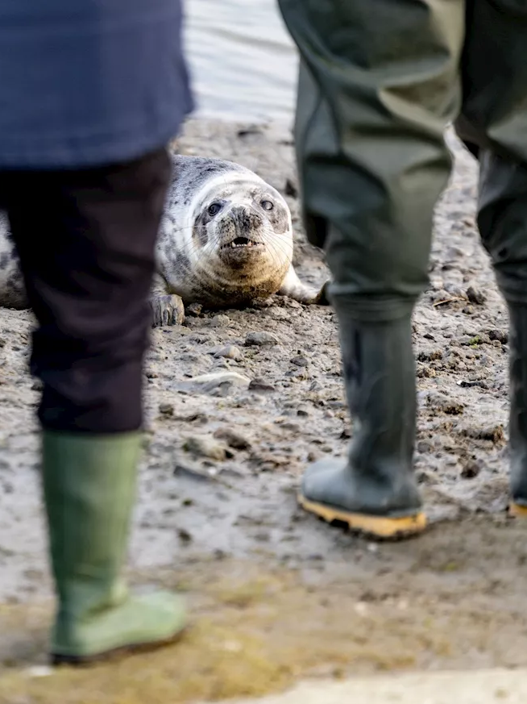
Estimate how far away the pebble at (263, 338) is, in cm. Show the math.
Opposite edges: (244, 341), (278, 339)
Real span ~ 12.4 cm
Apparent span = sqrt((278 - 244)**2 + (341 - 339)**2) = 34 px
Focal length ~ 2830 px
Distance from the camera = focal length * real span / apparent span = 2830 * 12.4 / 34 = 1032.1 cm
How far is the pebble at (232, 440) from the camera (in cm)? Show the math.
Opposite edges: (217, 429), (249, 448)
Real span ~ 10.1 cm
Apparent span = sqrt((249 - 217)**2 + (448 - 429)**2) = 37 px
Distance from the camera = focal length * real span / apparent span = 2830 * 10.1 / 37 = 772.5 cm
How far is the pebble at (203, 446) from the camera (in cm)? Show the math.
Opposite edges: (183, 444), (229, 455)
Real span ~ 12.4 cm
Apparent span = sqrt((229 - 183)**2 + (455 - 444)**2) = 47 px
Distance from the camera = focal length * real span / apparent span = 2830 * 12.4 / 47 = 746.6 cm
